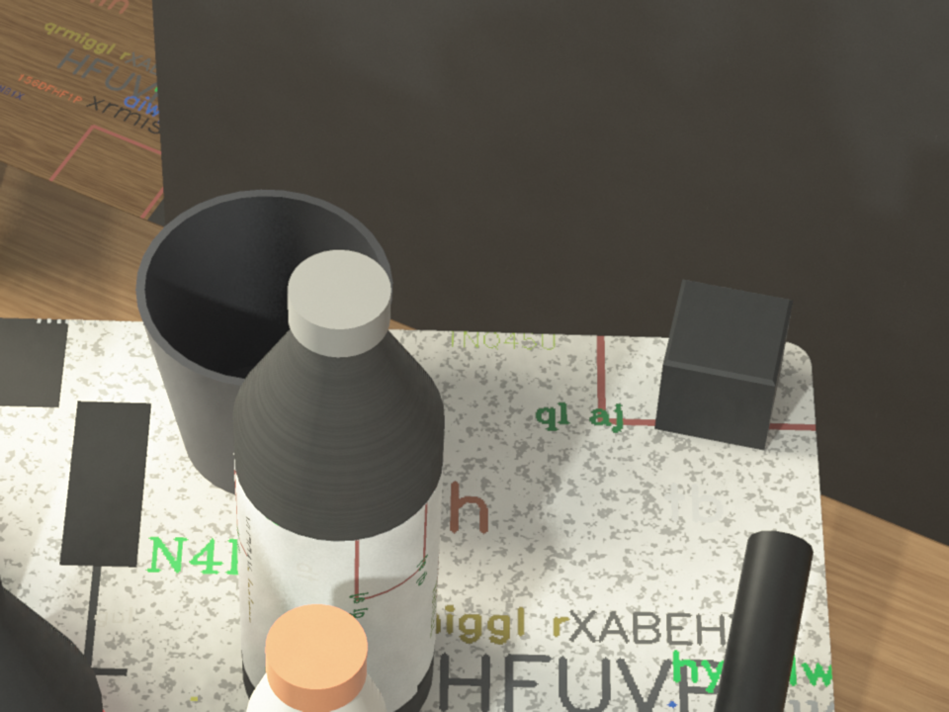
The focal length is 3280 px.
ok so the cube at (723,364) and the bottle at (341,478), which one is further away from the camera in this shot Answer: cube
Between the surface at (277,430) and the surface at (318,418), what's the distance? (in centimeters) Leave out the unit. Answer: 1.6
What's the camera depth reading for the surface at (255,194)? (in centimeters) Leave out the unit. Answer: 113.7
